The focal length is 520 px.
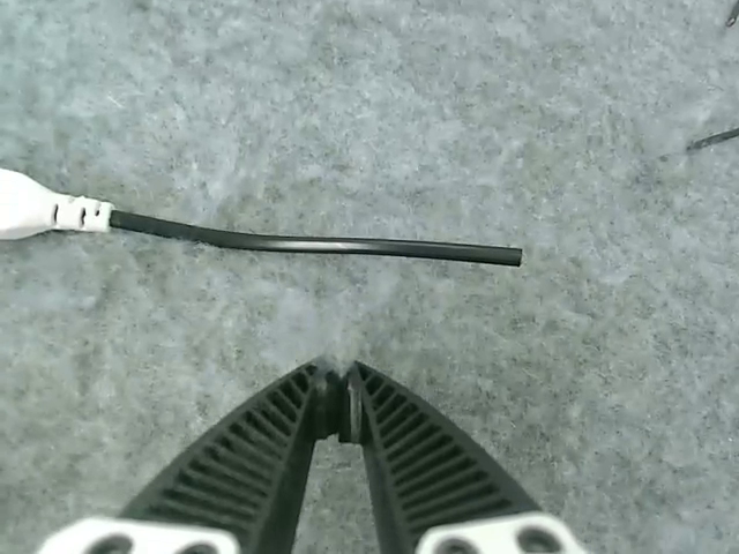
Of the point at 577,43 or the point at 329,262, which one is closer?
the point at 329,262

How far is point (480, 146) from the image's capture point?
19.9cm

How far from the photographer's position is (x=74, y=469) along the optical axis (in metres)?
0.136

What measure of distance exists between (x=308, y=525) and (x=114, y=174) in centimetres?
12.0

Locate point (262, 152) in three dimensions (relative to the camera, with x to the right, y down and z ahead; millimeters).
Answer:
(-40, -42, 177)

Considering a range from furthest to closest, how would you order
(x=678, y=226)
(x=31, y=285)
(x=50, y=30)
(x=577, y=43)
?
(x=577, y=43) → (x=678, y=226) → (x=50, y=30) → (x=31, y=285)

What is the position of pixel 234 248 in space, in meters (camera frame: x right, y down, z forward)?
(-0.046, -0.009, 0.164)

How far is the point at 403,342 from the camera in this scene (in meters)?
0.167

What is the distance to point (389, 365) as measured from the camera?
16.4 centimetres

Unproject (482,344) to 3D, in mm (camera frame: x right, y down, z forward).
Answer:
(34, 22, 173)

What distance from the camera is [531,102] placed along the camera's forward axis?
0.213m

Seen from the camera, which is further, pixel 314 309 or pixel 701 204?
pixel 701 204

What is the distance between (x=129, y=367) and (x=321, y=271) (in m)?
0.062

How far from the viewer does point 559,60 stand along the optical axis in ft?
0.737

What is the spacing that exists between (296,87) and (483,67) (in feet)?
0.256

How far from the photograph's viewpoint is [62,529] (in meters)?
0.131

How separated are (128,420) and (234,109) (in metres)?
0.106

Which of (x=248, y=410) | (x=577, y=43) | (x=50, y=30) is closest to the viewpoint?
(x=248, y=410)

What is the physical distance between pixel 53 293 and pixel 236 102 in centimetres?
8.5

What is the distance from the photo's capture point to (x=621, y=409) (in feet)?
0.581

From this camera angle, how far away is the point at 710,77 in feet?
0.804

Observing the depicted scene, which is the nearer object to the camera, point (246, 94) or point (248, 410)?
point (248, 410)
